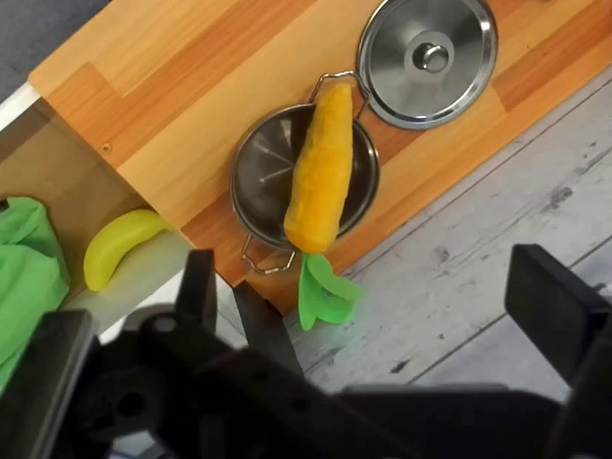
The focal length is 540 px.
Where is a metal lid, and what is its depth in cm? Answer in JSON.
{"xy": [428, 39], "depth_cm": 34.5}
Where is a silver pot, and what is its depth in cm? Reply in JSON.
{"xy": [270, 146], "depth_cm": 35.3}
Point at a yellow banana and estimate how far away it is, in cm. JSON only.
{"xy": [140, 223], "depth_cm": 44.8}
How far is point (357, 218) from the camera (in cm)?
35.6
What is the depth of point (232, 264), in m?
0.386
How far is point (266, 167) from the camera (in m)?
0.357
